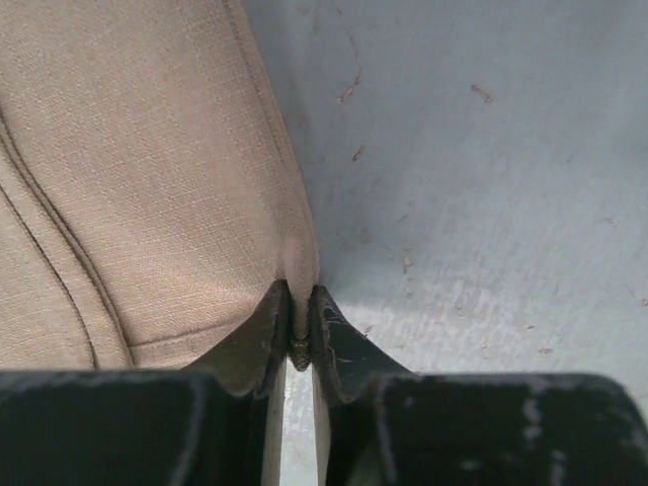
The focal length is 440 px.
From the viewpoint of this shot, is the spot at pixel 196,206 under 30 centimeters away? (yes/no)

yes

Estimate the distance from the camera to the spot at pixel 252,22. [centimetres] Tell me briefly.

I'd say 11.9 centimeters.

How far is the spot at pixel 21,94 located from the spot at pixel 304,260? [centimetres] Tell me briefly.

About 10.2 centimeters.

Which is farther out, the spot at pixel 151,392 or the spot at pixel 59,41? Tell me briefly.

That would be the spot at pixel 59,41.

